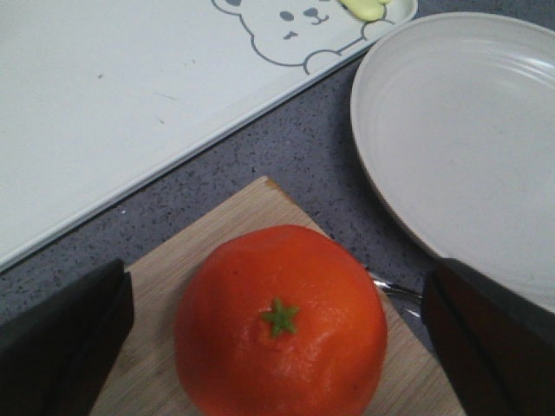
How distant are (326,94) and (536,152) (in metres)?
0.13

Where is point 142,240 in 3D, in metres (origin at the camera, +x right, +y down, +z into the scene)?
(-0.064, 0.024, 0.201)

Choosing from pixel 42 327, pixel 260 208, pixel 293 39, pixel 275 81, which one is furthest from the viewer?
pixel 293 39

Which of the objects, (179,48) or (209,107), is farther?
(179,48)

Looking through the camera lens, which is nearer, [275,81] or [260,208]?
[260,208]

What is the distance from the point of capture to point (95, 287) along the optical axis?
8.4 centimetres

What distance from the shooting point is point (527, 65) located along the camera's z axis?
0.934 ft

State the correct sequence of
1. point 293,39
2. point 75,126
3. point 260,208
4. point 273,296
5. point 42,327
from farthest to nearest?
point 293,39 > point 75,126 > point 260,208 > point 273,296 > point 42,327

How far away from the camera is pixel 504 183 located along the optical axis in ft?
0.80

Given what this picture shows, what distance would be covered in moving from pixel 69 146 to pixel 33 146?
1.7cm

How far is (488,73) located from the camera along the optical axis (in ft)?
0.93

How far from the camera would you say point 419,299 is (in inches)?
7.80

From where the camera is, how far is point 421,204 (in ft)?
0.74

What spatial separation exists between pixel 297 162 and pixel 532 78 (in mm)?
175

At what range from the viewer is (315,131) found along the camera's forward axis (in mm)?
249

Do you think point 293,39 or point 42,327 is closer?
point 42,327

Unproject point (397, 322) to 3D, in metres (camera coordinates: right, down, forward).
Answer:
(0.050, 0.057, 0.181)

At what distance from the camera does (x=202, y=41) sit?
0.892 ft

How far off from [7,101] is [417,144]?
0.747 ft

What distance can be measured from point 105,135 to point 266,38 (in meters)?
0.12

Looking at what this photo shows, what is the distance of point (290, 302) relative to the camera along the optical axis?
4.88 inches

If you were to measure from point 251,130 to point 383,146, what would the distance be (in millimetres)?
75

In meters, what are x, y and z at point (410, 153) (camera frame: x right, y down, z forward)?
(0.076, -0.020, 0.244)
